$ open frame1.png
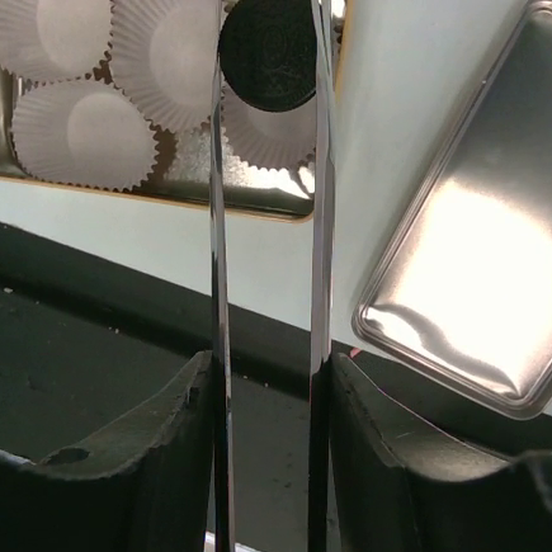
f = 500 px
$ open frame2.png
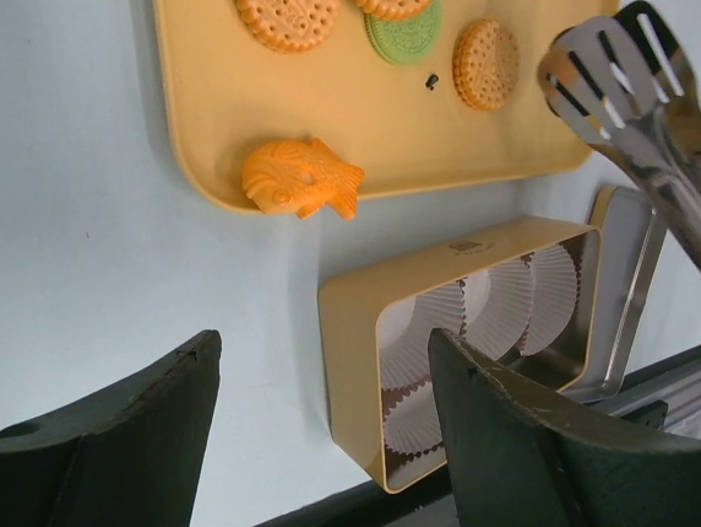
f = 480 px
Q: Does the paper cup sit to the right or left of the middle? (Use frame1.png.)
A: Left
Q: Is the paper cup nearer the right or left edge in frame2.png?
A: Right
